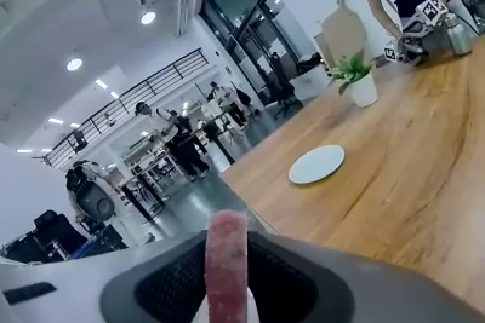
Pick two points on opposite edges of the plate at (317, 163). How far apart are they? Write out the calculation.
Physical span ≈ 16.0 cm
Edges: (288, 179), (344, 151)
Apparent span = √((344 - 288)² + (179 - 151)²) = 63 px
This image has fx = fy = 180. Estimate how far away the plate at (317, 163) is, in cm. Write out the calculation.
Depth = focal length × physical span / apparent span = 180 × 16.0 / 63 = 45.7 cm
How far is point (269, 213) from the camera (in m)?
0.415
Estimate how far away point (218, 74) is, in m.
6.356
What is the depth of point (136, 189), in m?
3.877
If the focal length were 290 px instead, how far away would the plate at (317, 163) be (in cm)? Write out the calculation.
Depth = focal length × physical span / apparent span = 290 × 16.0 / 63 = 73.7 cm
